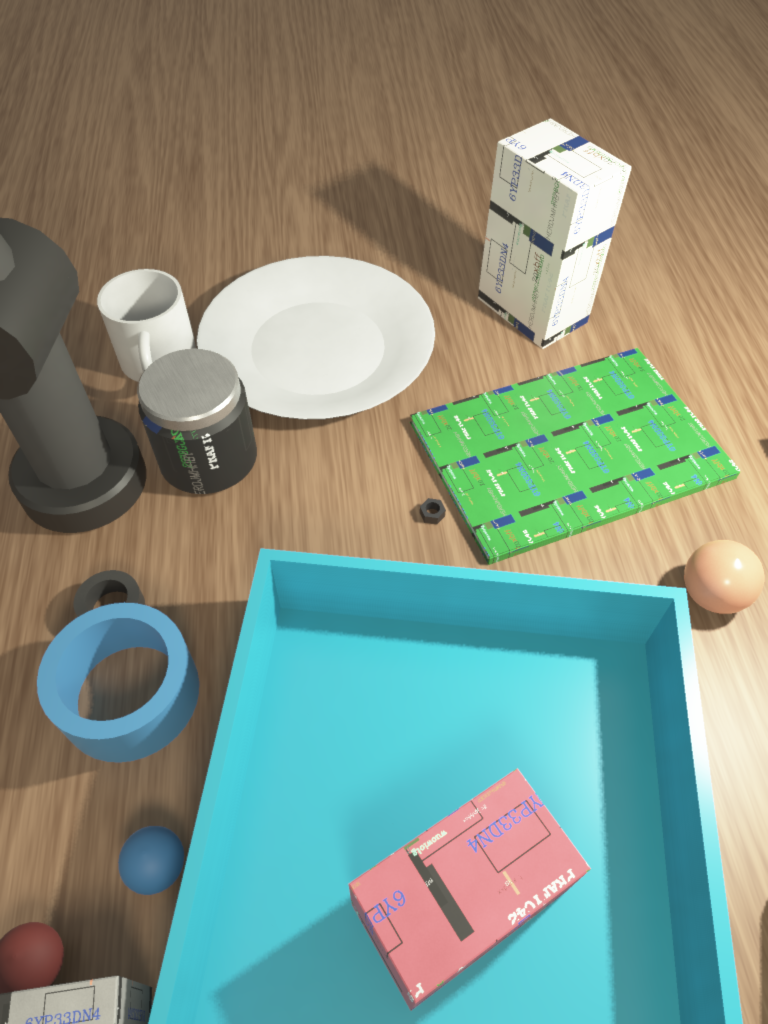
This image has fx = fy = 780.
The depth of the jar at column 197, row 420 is 604 millimetres.
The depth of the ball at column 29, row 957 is 444 millimetres.
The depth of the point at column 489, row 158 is 987 millimetres.
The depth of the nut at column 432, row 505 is 669 millimetres.
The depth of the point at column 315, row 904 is 492 millimetres.
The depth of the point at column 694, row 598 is 601 millimetres.
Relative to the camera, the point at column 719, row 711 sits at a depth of 570 millimetres.
